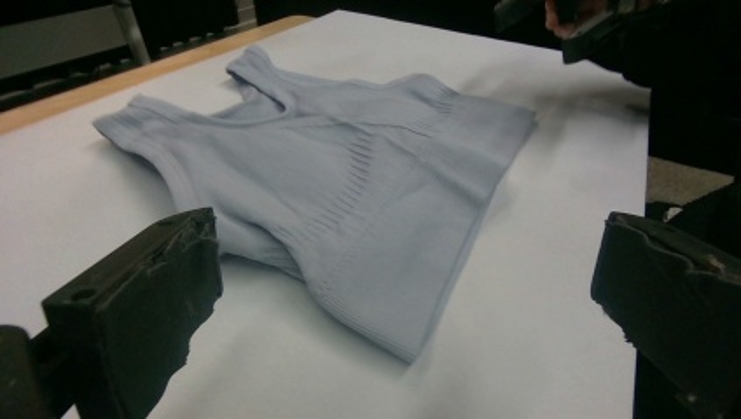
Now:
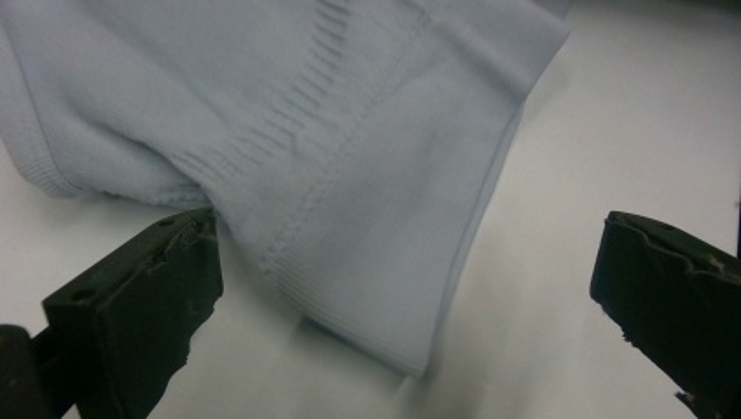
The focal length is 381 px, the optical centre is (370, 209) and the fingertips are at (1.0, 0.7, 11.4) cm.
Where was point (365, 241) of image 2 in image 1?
[381, 283]
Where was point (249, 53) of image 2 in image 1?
[312, 180]
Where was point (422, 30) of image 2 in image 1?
[414, 166]
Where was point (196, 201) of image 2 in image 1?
[280, 258]
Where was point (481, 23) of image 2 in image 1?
[451, 162]
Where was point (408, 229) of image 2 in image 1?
[408, 279]
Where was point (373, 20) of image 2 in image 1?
[384, 161]
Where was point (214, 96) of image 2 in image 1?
[291, 202]
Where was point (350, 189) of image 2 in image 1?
[371, 252]
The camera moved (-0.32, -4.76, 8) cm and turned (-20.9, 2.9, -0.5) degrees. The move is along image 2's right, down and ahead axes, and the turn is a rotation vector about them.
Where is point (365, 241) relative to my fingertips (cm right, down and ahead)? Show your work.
Same point in image 1: (381, 283)
Lens distortion: small
With the camera's turn undone = (381, 283) rotated by (20.9, -2.9, 0.5) degrees = (361, 142)
Shift in y = 142 - 241 = -99 px
Pixels from centre = 142 - 209 = -67 px
Depth = (focal length * move down - pixels from centre * move ahead) / shift = (381 * (-4.76) - (-67) * 8) / (-99) = (-1813.56 - (-536)) / (-99) = -1277.56 / (-99) = 12.9 cm
Right of the camera = (x - centre x) * depth / focal length = (365 - 370) * 12.9 / 381 = -0.2 cm
Down from the camera = (y - centre y) * depth / focal length = (241 - 209) * 12.9 / 381 = 1.1 cm
From the fingertips = (right, down, depth) - fingertips = (-0.2, 1.1, 12.9) - (1.0, 0.7, 11.4) = (-1.2, 0.4, 1.5) cm
Would closing now pinch that exact spot? maybe
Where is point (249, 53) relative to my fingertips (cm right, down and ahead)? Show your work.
Same point in image 1: (312, 180)
Lens distortion: small
With the camera's turn undone = (312, 180) rotated by (20.9, -2.9, 0.5) degrees = (286, 28)
Shift in x = 286 - 249 = 37 px
Pixels from centre = 286 - 370 = -84 px
Depth = (focal length * move right - pixels from centre * move ahead) / shift = (381 * (-0.32) - (-84) * 8) / 37 = (-121.92 - (-672)) / 37 = 550.08 / 37 = 14.9 cm
Right of the camera = (x - centre x) * depth / focal length = (249 - 370) * 14.9 / 381 = -4.7 cm
Down from the camera = (y - centre y) * depth / focal length = (53 - 209) * 14.9 / 381 = -6.1 cm
From the fingertips = (right, down, depth) - fingertips = (-4.7, -6.1, 14.9) - (1.0, 0.7, 11.4) = (-5.7, -6.8, 3.5) cm
Would closing now pinch that exact spot? no
